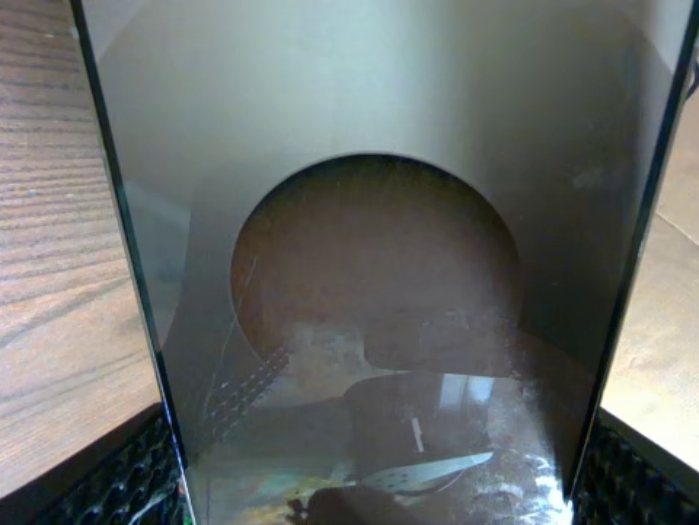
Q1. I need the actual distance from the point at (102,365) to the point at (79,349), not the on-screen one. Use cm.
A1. About 3.3 cm

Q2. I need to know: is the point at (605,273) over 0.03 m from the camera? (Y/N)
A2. Y

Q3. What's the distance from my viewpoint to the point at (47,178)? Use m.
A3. About 0.157 m

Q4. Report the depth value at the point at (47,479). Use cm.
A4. About 6.7 cm

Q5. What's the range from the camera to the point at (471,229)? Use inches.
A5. About 3.1 in

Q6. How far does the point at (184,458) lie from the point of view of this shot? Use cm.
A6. About 10.1 cm

